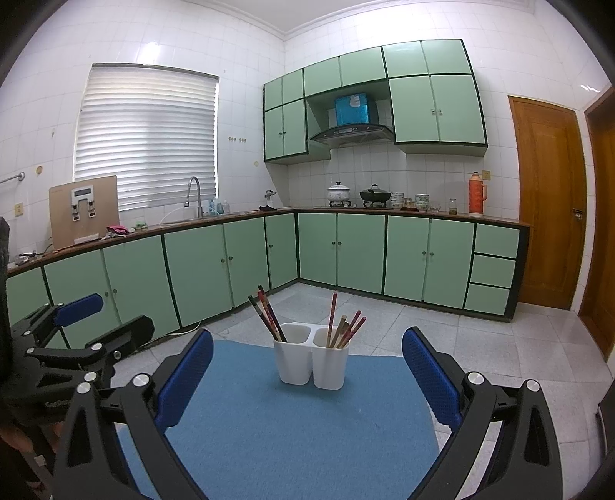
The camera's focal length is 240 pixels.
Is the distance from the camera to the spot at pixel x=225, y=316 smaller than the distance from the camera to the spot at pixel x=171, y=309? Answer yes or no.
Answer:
No
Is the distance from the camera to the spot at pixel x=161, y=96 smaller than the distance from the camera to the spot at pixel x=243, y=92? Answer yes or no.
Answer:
Yes
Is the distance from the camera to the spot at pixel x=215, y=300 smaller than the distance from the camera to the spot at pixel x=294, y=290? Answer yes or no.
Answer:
Yes
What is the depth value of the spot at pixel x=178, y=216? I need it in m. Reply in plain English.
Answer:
About 1.83 m.
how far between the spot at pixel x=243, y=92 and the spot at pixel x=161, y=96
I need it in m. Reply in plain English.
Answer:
Just about 1.01 m.
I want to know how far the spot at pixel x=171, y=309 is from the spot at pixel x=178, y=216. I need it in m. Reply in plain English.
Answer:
Roughly 0.86 m in a straight line.
